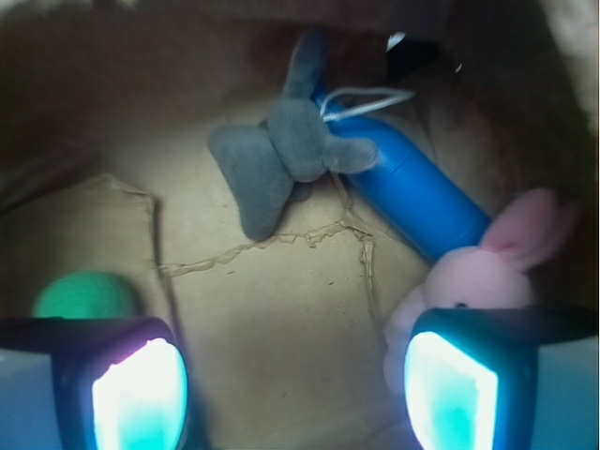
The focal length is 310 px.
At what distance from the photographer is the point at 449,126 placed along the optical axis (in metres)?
0.156

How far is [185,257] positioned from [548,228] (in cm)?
16.0

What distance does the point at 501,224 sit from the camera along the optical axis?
4.27 inches

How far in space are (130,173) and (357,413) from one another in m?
0.174

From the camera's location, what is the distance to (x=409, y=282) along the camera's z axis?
0.158 meters

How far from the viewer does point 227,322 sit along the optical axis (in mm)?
159

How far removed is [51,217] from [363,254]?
17.7 centimetres

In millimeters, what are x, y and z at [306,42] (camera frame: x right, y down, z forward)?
(9, -76, 123)

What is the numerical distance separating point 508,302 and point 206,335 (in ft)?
0.441

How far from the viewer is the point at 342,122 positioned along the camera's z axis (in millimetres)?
135

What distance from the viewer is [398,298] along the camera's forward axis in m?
0.157

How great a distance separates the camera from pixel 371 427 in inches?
5.72

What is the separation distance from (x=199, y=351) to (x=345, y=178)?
0.390 feet

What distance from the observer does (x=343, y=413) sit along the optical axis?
14.8cm

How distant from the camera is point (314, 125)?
0.128m

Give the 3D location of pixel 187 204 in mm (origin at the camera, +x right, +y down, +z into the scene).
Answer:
(-54, -13, 171)

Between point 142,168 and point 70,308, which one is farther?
point 142,168

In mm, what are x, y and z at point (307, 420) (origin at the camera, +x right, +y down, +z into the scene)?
(11, 94, 148)
